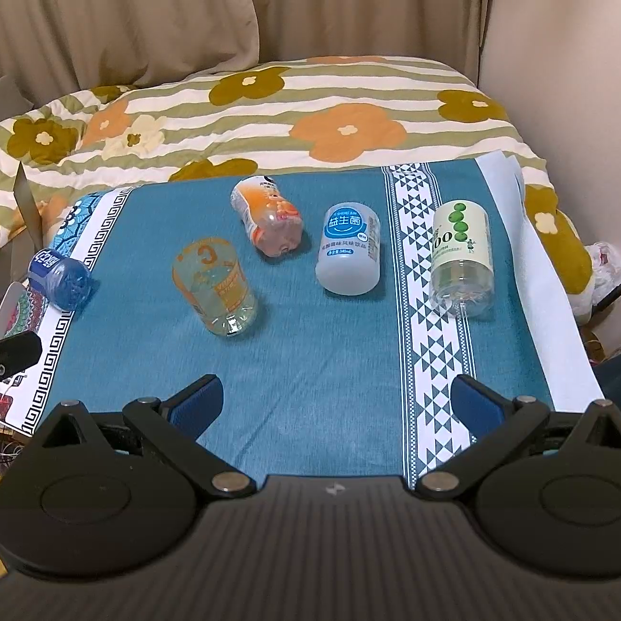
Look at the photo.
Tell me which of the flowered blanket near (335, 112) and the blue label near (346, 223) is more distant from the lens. I think the flowered blanket.
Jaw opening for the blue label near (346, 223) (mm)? I'd say 37 millimetres.
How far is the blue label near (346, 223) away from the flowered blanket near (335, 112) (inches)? About 27.9 inches apart.
